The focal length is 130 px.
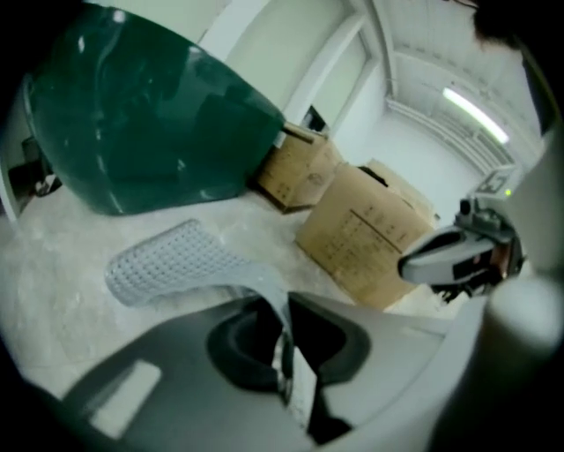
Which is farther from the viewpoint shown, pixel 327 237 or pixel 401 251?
pixel 327 237

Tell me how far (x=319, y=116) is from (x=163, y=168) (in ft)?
5.980

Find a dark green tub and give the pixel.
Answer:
(140, 115)

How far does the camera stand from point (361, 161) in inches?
96.20

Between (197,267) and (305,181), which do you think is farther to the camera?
(305,181)

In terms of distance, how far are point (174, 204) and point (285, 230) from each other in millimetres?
545

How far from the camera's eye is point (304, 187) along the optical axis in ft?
2.598

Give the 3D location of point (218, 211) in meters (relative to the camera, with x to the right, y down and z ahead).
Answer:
(-0.294, -0.073, 0.584)

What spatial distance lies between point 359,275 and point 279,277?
1.121 ft

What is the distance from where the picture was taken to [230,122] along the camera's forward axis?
1.192 ft

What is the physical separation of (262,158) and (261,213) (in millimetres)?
299

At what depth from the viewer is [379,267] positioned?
440 millimetres

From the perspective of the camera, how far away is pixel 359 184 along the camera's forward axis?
440 mm

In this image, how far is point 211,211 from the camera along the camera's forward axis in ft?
1.824

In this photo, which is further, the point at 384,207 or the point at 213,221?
the point at 213,221

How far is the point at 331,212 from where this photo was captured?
52.4 cm

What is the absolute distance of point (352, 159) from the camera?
2419mm

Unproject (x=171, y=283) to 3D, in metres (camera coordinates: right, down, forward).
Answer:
(-0.273, 0.141, 0.257)
